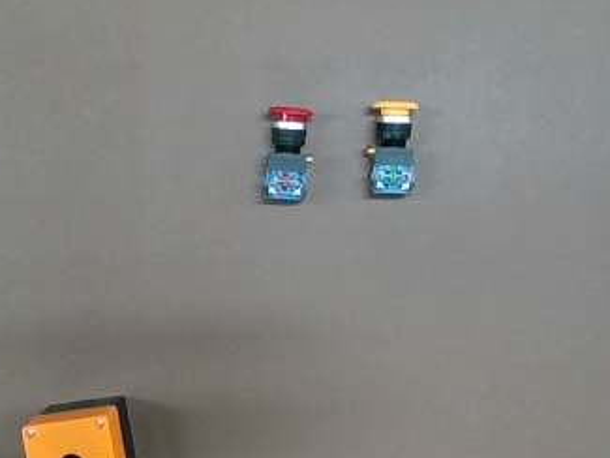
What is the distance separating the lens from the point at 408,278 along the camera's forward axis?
0.638 metres

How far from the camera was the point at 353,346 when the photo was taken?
641 mm

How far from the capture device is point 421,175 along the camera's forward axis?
633 millimetres

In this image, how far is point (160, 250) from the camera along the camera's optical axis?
637 millimetres

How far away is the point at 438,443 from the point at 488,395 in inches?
2.50

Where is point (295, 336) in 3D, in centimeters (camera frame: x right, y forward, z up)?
(-0.8, 64.1, -9.6)

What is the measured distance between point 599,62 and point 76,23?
44.9cm

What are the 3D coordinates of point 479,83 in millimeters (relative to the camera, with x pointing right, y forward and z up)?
(150, 629, 124)

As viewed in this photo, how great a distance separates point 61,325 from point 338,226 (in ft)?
0.857

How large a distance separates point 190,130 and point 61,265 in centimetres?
16.5

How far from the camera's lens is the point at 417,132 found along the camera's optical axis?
2.072 feet

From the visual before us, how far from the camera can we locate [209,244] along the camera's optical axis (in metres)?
0.637

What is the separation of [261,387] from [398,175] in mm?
222

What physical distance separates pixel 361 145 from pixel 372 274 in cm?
11.3

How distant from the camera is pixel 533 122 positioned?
24.85 inches

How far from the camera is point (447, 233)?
2.087ft

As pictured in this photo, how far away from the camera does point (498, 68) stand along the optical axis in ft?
2.062

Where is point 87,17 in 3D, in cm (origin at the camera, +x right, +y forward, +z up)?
(-18.5, 62.7, 17.9)
